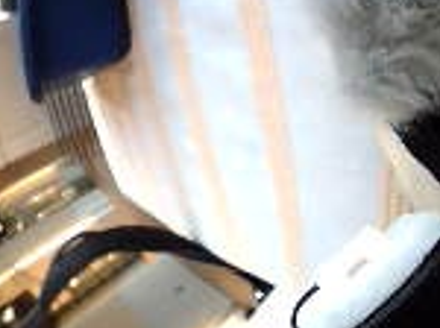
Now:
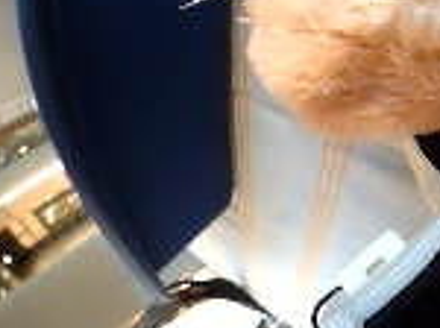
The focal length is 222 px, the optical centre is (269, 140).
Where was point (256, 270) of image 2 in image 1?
[177, 168]
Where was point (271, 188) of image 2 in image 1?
[143, 4]
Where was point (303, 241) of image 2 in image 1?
[170, 38]
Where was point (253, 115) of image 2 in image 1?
out of view
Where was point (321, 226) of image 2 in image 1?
out of view
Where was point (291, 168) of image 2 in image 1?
out of view
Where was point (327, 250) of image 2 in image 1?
[183, 24]
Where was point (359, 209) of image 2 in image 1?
out of view
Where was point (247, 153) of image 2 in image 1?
out of view
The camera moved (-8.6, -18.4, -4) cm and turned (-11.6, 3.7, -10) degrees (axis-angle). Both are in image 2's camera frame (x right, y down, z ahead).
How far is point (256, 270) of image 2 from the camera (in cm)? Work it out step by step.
Match in image 1: (177, 168)
Lens distortion: too large to triangulate
Estimated depth ≈ 23.8 cm
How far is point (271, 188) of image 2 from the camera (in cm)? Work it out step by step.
Match in image 1: (143, 4)
Lens distortion: too large to triangulate
Estimated depth ≈ 15.1 cm
